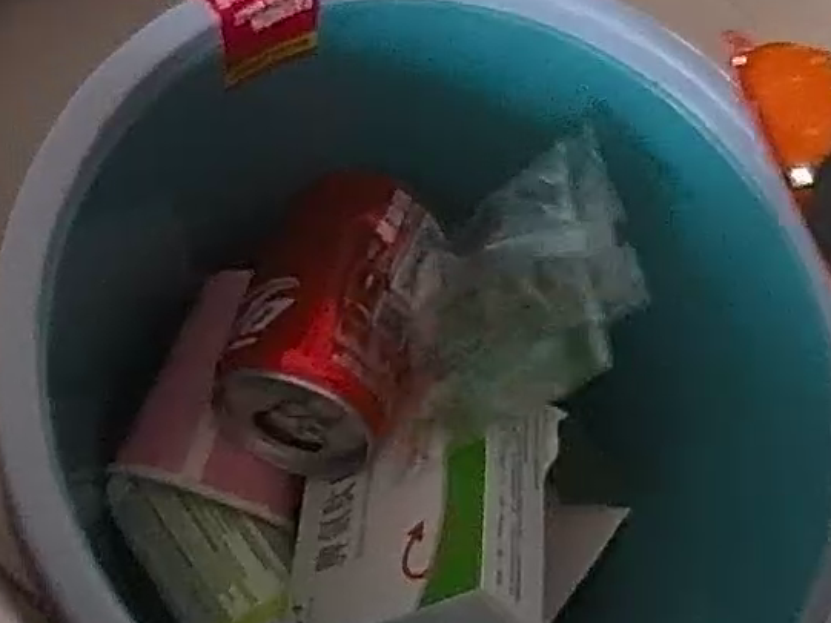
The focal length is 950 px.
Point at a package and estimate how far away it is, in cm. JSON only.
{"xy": [417, 568], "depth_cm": 26.0}
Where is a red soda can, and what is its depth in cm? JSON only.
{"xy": [315, 367], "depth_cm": 27.6}
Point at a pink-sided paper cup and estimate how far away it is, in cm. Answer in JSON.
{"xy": [178, 444], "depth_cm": 31.3}
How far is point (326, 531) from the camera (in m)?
0.30
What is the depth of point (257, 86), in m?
0.25
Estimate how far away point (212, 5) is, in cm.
21.9
